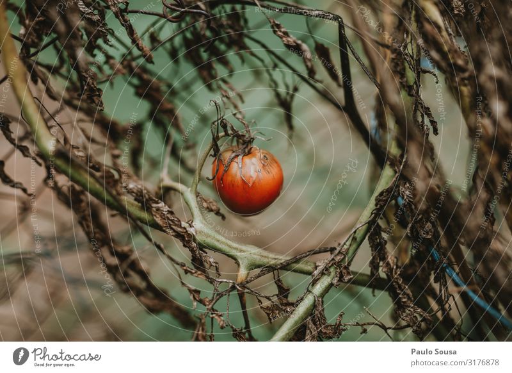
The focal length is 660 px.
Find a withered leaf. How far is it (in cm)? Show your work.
Location: (294, 45)
Edges: (269, 16), (315, 74)
Size in pixels = √((315 - 269)² + (74 - 16)²) = 74 px
True size ≈ 6.5 cm
Distance from the camera = focal length × true size / size in pixels = 660 × 6.5 / 74 = 58.0 cm
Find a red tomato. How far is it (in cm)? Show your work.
Location: (249, 182)
Edges: (217, 191), (282, 170)
Size in pixels = √((282 - 217)² + (191 - 170)²) = 68 px
True size ≈ 5.7 cm
Distance from the camera = focal length × true size / size in pixels = 660 × 5.7 / 68 = 55.3 cm
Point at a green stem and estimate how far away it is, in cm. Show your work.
Location: (329, 277)
Edges: (283, 340), (393, 170)
Size in pixels = √((393 - 283)² + (340 - 170)²) = 202 px
True size ≈ 17.4 cm
Distance from the camera = focal length × true size / size in pixels = 660 × 17.4 / 202 = 56.9 cm
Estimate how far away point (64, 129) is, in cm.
56.6
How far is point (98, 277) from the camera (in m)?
0.580
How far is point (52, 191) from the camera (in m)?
0.570
